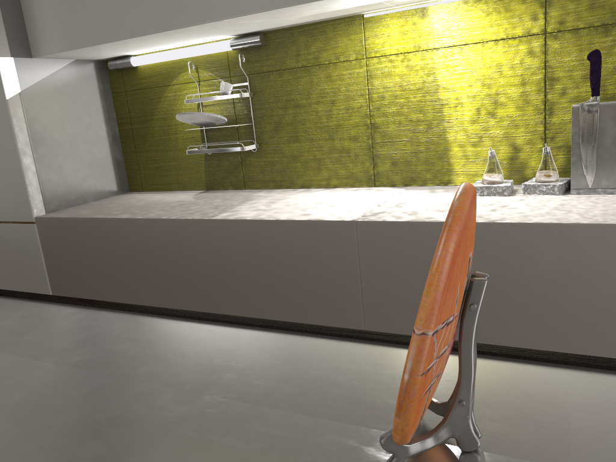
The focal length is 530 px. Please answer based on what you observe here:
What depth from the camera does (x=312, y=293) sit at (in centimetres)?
145

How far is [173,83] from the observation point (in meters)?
2.05

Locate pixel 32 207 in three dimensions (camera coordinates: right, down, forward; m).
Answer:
(-0.98, -0.08, 1.90)

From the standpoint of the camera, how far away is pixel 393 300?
134cm

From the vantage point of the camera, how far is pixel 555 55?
1449 millimetres

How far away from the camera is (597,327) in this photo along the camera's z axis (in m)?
1.14

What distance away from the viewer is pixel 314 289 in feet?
4.73

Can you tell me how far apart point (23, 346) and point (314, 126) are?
1328 mm

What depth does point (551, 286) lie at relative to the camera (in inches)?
45.7

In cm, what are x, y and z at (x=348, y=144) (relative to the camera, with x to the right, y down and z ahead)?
(13, -29, 179)

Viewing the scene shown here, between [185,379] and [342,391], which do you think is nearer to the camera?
[342,391]

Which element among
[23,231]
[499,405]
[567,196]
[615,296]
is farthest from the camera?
[23,231]

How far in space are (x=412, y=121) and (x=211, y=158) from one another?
2.64 feet

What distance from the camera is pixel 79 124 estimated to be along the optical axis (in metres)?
2.07

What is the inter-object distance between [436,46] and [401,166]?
0.38 metres

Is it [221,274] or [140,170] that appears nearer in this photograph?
[221,274]

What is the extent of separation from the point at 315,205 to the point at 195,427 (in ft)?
3.82

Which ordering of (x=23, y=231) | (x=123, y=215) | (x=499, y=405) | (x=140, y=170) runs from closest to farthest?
1. (x=499, y=405)
2. (x=123, y=215)
3. (x=23, y=231)
4. (x=140, y=170)

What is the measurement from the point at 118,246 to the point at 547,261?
1.28 m

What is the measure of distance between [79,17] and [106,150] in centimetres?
58

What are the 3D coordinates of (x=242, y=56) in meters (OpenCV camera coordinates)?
(-0.23, -0.62, 1.88)

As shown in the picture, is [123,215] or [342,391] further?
[123,215]

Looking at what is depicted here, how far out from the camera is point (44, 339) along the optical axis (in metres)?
0.67
